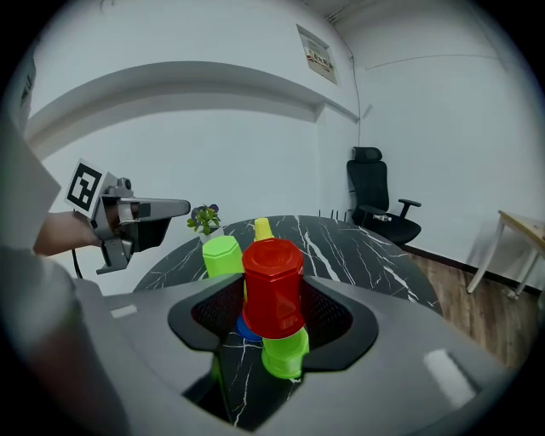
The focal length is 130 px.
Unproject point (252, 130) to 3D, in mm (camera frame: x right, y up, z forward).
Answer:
(-120, 459, 640)

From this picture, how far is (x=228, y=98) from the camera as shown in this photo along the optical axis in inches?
20.43

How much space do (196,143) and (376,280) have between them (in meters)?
0.806

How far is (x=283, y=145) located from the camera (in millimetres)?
778

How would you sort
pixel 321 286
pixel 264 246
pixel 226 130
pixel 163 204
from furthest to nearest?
pixel 226 130 → pixel 163 204 → pixel 264 246 → pixel 321 286

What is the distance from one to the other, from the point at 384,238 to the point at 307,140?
2.775 feet

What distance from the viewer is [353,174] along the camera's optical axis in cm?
106.8

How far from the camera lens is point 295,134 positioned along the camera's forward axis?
2.661 ft

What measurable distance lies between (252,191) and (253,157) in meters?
0.189

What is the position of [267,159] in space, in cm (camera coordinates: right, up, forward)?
(-3.7, 32.0, 73.8)

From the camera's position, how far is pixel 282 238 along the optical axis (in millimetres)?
456

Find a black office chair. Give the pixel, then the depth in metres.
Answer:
[378,204], 1.069 metres

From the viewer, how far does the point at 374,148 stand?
103.6cm

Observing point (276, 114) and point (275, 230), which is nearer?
point (275, 230)

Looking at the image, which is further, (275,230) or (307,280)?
(275,230)

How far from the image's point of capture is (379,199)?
3.497ft

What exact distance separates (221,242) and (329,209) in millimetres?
1047

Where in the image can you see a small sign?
(317, 59)

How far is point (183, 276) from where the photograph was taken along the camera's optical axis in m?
0.291
